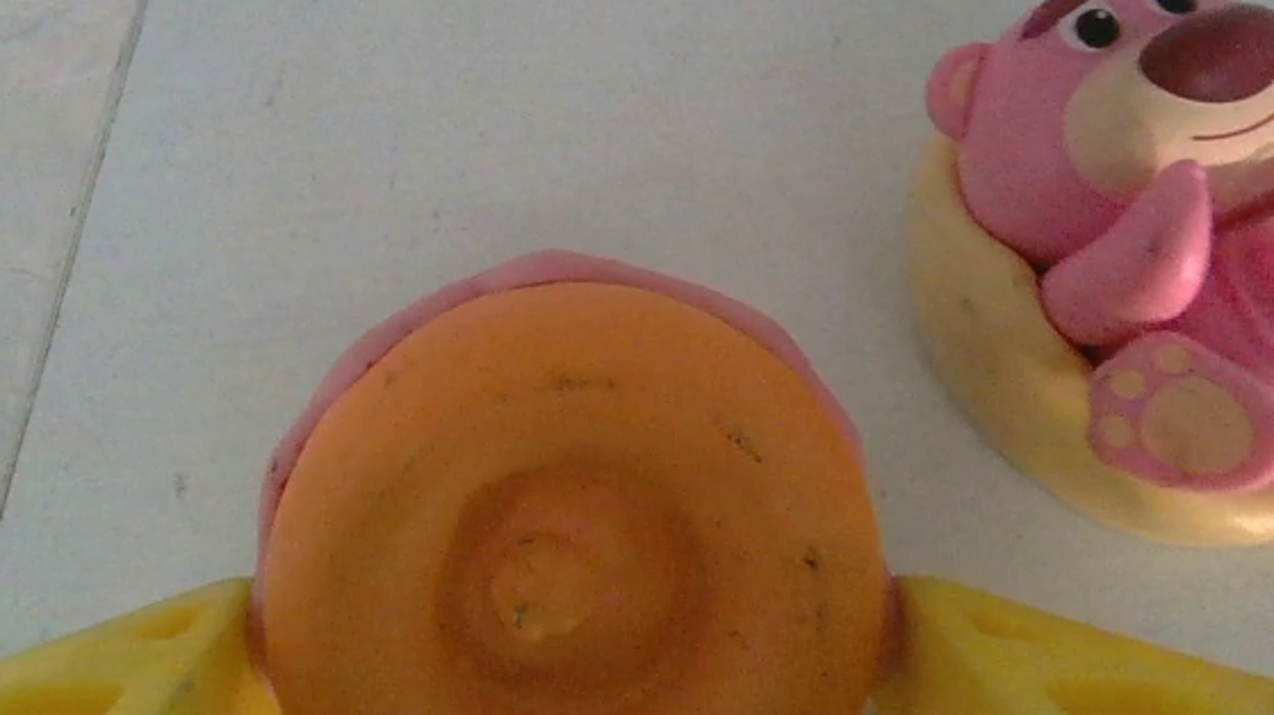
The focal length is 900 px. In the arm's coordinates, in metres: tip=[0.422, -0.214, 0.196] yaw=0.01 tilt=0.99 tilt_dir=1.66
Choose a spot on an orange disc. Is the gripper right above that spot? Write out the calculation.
Orange disc: pixel (570, 602)
Spot straight below the gripper: (580, 635)
Error right in the picture ≈ 0.001 m
Error up in the picture ≈ 0.000 m
Picture right, in the arm's axes = (cos(yaw), sin(yaw)) = (cos(0.01), sin(0.01)) = (1.000, 0.010)
Picture up, in the arm's axes = (-sin(yaw), cos(yaw)) = (-0.010, 1.000)
Move = error right × picture right + error up × picture up = 0.001 × (1.000, 0.010) + 0.000 × (-0.010, 1.000) = (0.001, 0.000) m
Goal = tip + move = (0.422, -0.214) + (0.001, 0.000) = (0.423, -0.214) m
Distance to move = √(0.001² + 0.000²) = 0.001 m
Lined up (within 0.02 m)? 0.001 < 0.02, so yes
